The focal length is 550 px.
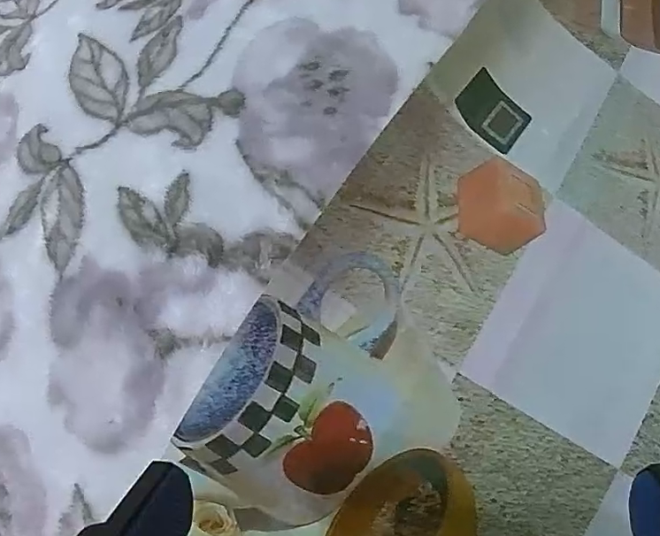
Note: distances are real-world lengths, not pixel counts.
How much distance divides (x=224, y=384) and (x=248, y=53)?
13.1 cm

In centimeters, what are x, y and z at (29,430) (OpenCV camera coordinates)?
(-10.9, 5.4, 16.7)

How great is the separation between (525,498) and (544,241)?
0.267 feet

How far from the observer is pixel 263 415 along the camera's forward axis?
146mm

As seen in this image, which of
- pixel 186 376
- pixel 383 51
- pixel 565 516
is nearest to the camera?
pixel 565 516

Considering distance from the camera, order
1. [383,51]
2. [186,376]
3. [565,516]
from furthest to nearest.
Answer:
[383,51] > [186,376] > [565,516]

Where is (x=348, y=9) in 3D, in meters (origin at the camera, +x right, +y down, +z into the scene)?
(0.005, -0.107, 0.206)

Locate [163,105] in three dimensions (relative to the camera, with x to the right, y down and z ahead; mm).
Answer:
(-66, -64, 199)

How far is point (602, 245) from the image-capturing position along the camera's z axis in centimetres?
16.5

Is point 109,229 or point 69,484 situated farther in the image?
point 109,229

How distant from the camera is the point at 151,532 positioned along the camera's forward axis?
8.9cm

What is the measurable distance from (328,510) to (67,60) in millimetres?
214

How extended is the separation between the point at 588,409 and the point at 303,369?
0.089m

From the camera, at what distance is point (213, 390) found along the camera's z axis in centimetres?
14.4

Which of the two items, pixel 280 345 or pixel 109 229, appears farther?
pixel 109 229

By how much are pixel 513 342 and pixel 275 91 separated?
124mm

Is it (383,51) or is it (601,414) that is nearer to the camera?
(601,414)

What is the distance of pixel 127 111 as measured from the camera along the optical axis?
0.658 feet

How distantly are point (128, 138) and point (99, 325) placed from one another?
72 millimetres

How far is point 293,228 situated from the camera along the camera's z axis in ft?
0.585

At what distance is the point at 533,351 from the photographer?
156 mm

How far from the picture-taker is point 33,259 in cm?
18.6

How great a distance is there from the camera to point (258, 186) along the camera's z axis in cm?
18.4
